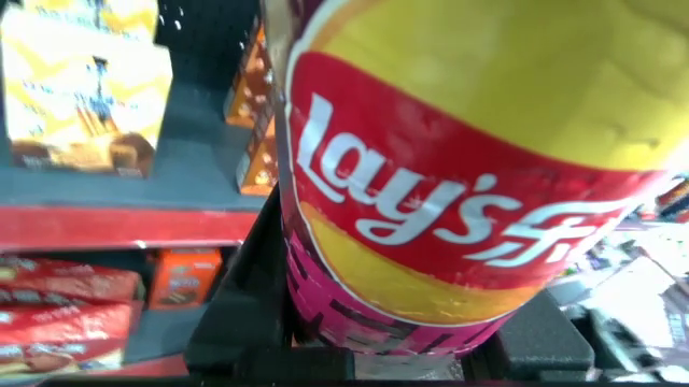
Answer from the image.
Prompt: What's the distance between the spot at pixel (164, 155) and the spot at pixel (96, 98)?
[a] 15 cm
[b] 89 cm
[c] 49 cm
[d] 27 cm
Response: a

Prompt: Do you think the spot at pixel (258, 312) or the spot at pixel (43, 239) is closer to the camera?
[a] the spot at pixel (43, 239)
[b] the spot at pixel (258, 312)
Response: b

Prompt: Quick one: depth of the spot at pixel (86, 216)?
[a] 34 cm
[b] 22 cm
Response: a

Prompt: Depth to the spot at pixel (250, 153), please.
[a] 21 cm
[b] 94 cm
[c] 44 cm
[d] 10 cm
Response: c

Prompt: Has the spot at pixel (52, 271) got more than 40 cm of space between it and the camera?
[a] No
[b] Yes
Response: b

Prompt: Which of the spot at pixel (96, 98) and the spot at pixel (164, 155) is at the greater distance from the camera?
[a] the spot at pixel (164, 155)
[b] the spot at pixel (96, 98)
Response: a

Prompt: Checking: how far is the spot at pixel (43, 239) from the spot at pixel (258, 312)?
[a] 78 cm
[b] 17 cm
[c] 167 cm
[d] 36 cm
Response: d

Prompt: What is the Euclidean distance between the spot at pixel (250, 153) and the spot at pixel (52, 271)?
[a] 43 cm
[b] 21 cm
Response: a

